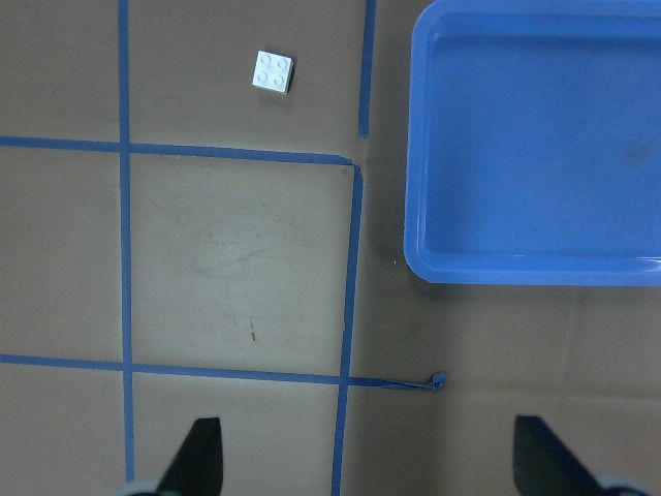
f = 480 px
<question>Should a person facing the camera turn left to look at the tray at 533,178?
(a) no (b) yes</question>
<answer>b</answer>
<question>As the wrist camera sees it, which direction, right or left, takes the gripper away from contact with the white block at 272,76?
(a) left (b) right</question>
<answer>b</answer>
<question>Does the tray at 533,178 appear somewhere other than left of the photo's centre?
(a) no (b) yes</question>
<answer>b</answer>
